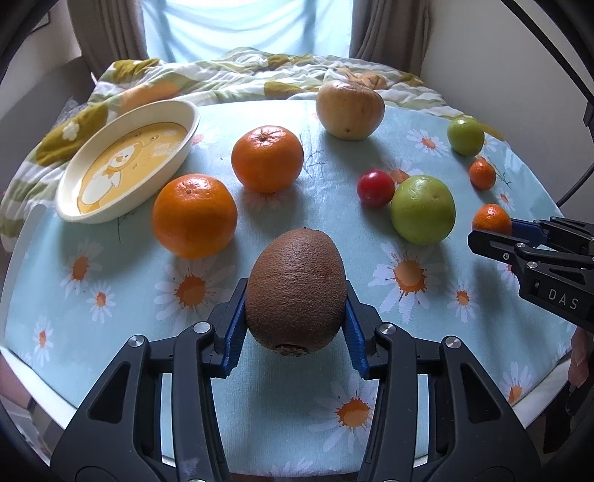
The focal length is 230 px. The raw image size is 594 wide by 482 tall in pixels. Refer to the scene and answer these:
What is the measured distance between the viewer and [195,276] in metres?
0.148

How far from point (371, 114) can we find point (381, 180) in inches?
3.08

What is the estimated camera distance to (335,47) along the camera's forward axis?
1.144 m

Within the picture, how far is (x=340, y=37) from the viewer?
3.546ft

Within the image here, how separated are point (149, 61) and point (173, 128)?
850 mm

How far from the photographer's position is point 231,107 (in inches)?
11.08

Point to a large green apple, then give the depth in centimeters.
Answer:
(422, 209), 13.3 centimeters

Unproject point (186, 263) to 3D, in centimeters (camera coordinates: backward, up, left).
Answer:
(-15.2, -2.7, 7.9)

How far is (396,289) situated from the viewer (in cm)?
14.3

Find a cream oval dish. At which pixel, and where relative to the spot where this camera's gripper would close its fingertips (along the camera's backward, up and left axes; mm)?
[126,163], offset (-79, 111, 201)

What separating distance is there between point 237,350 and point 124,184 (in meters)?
0.216

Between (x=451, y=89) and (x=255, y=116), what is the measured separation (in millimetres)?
1163

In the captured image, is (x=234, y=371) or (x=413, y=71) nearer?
(x=234, y=371)

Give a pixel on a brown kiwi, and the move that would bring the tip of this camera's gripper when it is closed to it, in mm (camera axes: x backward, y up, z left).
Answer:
(297, 289), offset (40, 9, -1)

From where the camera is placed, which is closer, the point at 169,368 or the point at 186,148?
the point at 169,368

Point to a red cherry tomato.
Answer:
[375,187]

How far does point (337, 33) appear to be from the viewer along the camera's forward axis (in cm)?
105.7

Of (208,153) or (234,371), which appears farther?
(208,153)

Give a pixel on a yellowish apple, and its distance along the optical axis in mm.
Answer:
(350, 111), 192 mm

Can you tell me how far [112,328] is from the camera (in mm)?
118

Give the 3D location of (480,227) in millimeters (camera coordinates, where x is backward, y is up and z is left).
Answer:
(-132, 0, -141)

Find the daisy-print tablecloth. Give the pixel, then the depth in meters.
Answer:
(111,281), 0.139 meters

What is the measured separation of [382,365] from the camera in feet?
0.205
